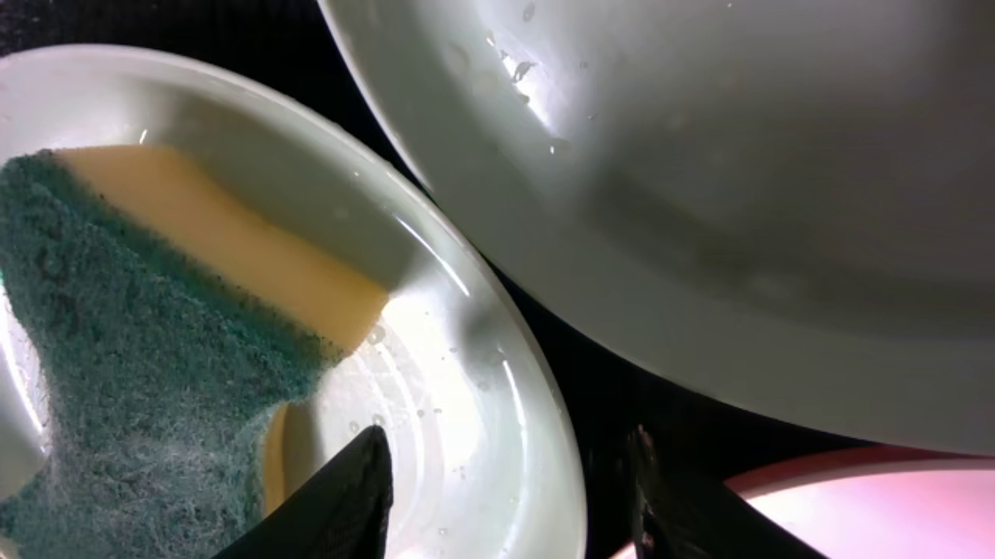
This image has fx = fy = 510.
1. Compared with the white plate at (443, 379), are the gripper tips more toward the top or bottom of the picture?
bottom
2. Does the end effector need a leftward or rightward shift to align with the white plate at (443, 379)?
left
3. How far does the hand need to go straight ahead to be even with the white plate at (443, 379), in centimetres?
2.1
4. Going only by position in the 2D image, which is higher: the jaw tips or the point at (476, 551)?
the jaw tips
